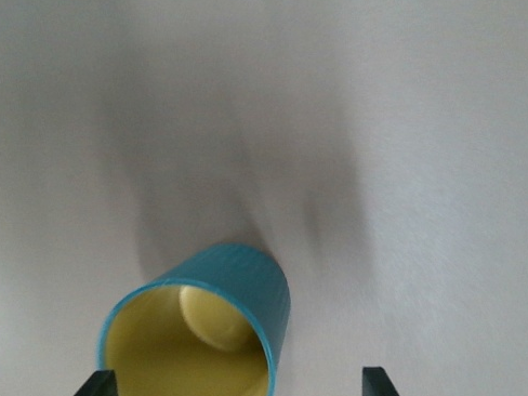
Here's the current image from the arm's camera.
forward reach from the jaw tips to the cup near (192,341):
8.8 centimeters
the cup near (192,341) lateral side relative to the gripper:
left
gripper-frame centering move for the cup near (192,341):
left by 3.4 centimeters / down by 2.2 centimeters
